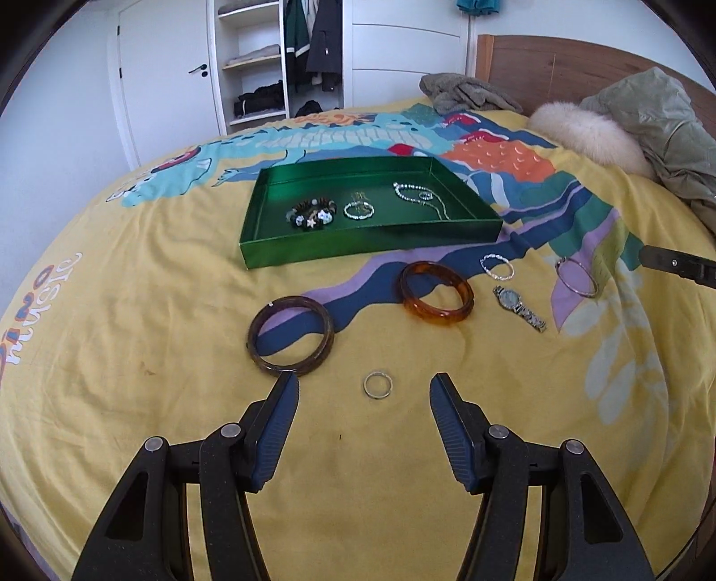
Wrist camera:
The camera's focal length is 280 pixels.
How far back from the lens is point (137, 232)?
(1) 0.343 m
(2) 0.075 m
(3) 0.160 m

1

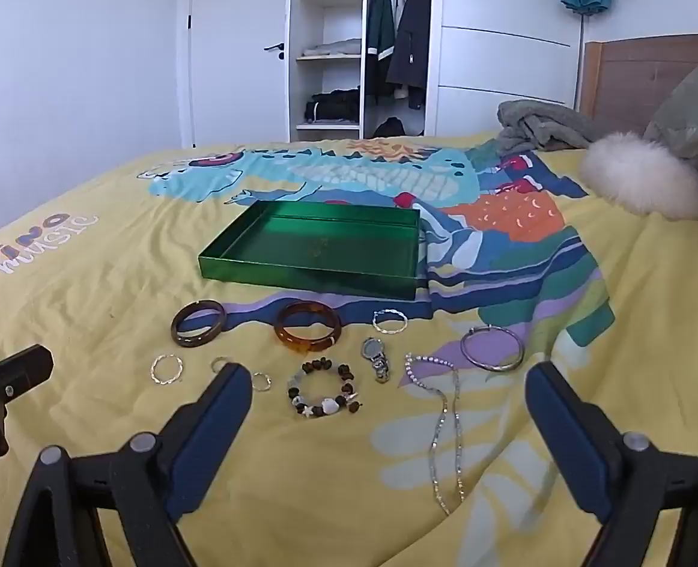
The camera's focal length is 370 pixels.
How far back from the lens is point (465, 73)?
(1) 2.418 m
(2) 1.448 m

2

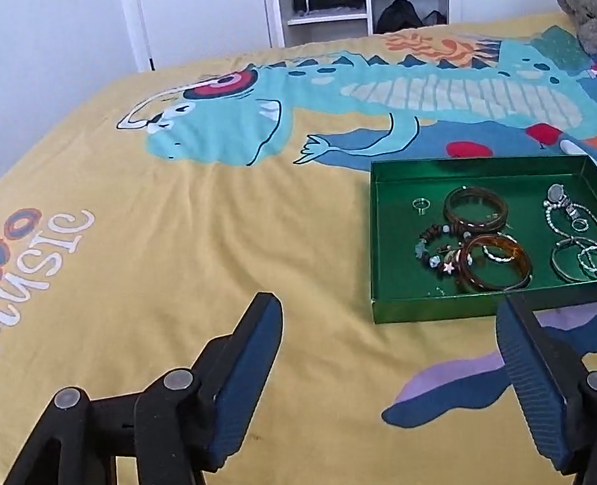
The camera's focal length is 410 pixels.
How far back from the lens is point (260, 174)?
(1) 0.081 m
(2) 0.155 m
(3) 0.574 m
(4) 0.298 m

3

